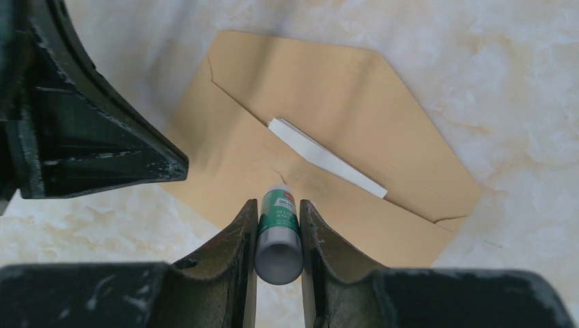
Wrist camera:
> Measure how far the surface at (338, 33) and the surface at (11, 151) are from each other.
7.9 inches.
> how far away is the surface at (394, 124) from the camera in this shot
8.1 inches.
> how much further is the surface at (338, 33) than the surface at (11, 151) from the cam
2.6 inches.
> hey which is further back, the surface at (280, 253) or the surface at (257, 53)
The surface at (257, 53).
